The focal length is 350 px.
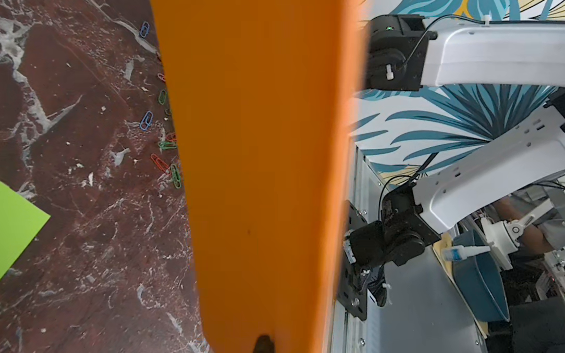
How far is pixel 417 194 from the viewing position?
0.512 metres

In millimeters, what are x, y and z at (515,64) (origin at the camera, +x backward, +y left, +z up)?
(-359, -239, 109)

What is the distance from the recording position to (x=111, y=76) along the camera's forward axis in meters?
0.374

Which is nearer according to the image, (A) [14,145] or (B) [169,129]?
(A) [14,145]

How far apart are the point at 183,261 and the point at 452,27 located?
35.5cm

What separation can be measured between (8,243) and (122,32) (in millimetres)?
268

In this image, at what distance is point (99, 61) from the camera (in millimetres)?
369

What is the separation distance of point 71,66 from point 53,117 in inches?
2.52

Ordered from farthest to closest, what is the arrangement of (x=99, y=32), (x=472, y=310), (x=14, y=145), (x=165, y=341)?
(x=472, y=310)
(x=99, y=32)
(x=165, y=341)
(x=14, y=145)

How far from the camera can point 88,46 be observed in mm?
367

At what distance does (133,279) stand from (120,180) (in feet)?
0.287

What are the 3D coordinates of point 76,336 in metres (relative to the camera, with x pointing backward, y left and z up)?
(-0.258, 0.149, -0.107)

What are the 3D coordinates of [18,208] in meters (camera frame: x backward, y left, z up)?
(-0.259, 0.197, -0.022)

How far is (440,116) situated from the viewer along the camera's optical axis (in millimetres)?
767

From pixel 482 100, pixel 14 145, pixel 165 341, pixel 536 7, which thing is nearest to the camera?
pixel 14 145

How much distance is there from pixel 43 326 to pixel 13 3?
279 mm

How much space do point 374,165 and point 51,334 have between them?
752 mm

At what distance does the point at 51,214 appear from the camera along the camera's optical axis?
0.275 m

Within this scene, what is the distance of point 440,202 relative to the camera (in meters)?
0.480

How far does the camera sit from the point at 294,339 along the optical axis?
0.235 ft

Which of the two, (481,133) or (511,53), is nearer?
(511,53)

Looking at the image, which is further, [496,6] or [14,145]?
[496,6]

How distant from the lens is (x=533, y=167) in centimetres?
42.3
